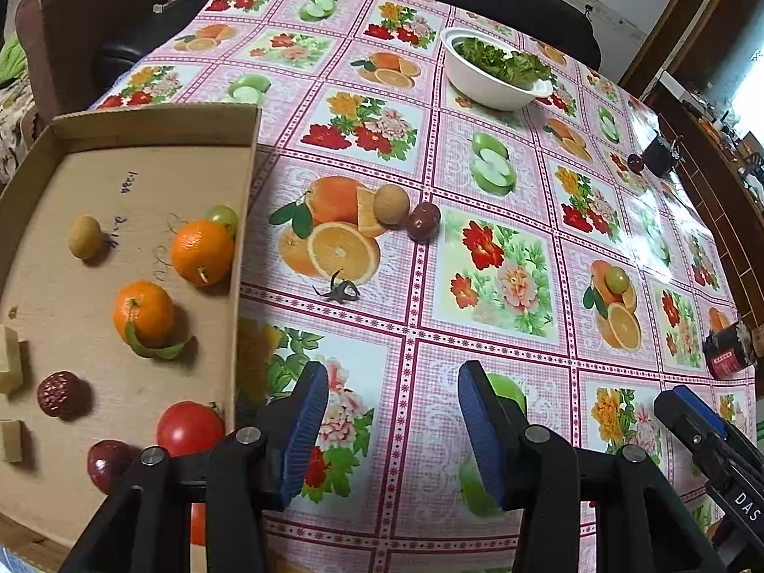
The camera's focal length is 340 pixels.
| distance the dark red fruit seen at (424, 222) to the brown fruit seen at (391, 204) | 0.025 m |
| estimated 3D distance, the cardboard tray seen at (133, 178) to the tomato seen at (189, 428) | 0.189 m |
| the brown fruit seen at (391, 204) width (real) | 0.027 m |
